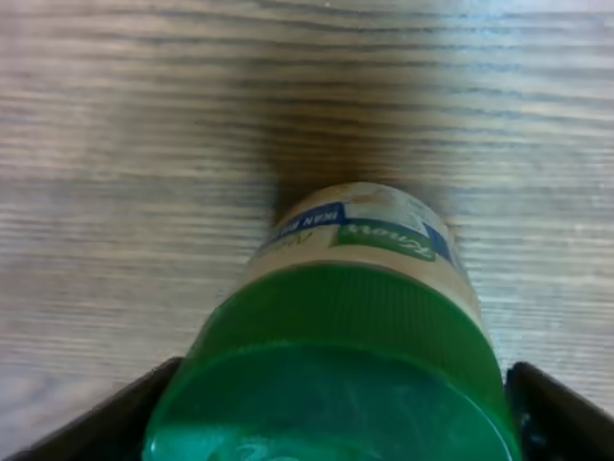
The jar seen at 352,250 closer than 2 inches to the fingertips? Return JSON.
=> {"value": true}
